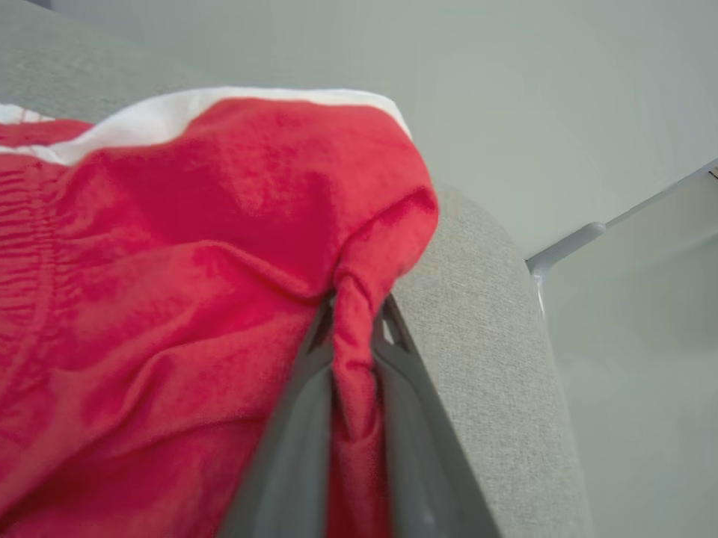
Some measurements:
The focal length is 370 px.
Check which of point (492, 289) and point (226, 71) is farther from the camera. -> Point (226, 71) is further.
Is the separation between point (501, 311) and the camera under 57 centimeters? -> yes
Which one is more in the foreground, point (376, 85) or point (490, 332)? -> Point (490, 332) is nearer.
